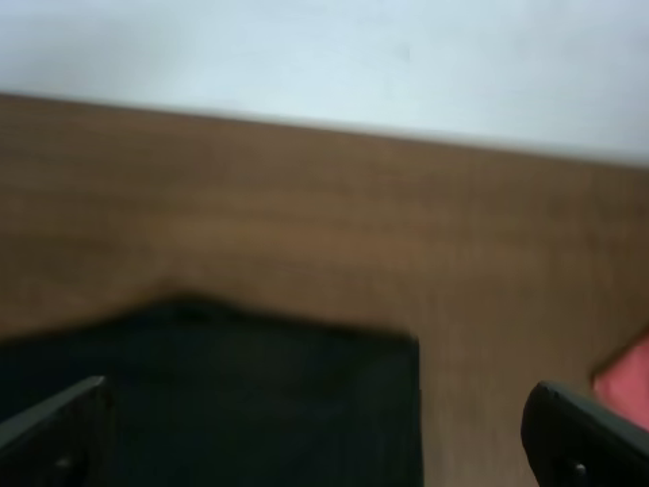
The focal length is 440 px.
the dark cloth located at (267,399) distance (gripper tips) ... 25.0cm
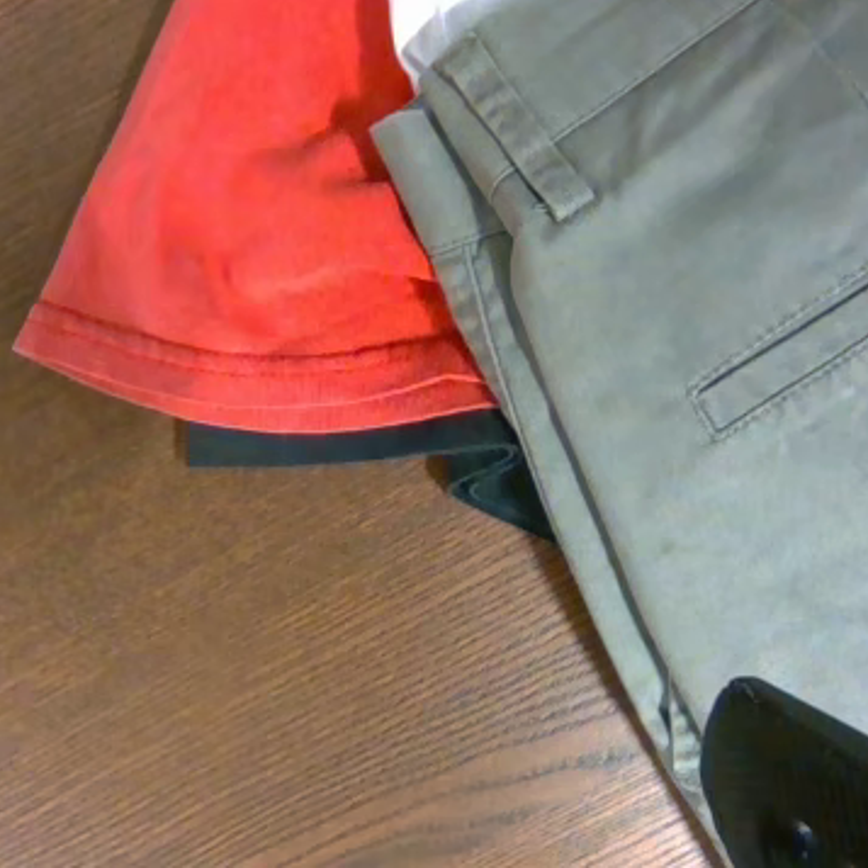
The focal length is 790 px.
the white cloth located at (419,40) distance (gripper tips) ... 17.3cm
